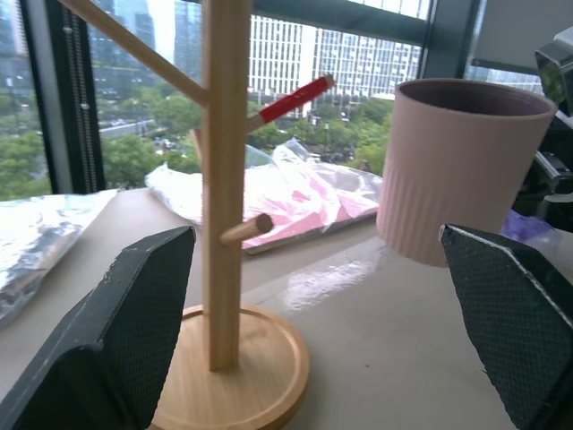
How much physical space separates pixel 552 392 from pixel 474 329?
2.5cm

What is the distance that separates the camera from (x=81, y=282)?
35.7cm

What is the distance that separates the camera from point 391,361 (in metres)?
0.29

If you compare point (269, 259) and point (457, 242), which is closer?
point (457, 242)

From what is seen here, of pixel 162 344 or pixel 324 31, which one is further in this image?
pixel 324 31

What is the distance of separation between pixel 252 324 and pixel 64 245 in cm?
22.2

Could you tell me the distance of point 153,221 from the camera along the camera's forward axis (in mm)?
505

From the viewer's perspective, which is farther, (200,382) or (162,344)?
(200,382)

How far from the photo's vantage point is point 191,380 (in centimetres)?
24.8

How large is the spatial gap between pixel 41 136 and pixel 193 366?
72.4 centimetres

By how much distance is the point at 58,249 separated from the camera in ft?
1.18

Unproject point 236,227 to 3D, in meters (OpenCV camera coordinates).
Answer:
(-0.026, 0.006, 0.187)

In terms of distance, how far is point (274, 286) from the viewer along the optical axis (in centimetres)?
39.3

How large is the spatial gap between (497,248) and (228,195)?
0.16 meters

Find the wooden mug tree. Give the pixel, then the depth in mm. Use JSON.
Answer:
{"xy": [224, 224], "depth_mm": 220}

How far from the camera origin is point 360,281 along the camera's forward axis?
1.357 feet

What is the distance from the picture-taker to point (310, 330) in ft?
1.06

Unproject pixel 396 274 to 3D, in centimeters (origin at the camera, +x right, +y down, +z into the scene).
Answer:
(13.4, 7.2, 43.3)
